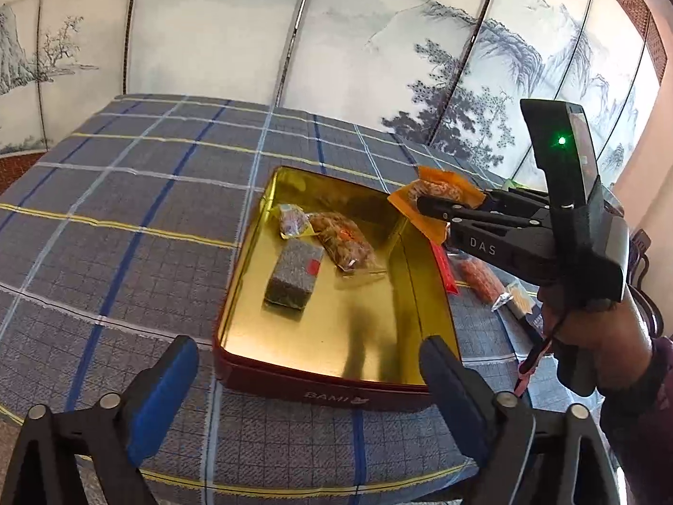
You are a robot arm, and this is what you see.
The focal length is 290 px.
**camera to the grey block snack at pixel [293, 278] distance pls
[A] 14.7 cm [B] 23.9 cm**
B

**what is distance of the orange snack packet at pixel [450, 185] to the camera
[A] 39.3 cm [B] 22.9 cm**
B

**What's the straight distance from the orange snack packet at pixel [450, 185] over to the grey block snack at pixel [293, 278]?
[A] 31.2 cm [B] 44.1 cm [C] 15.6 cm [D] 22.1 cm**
C

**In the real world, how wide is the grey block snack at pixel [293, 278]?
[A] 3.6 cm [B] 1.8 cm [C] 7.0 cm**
A

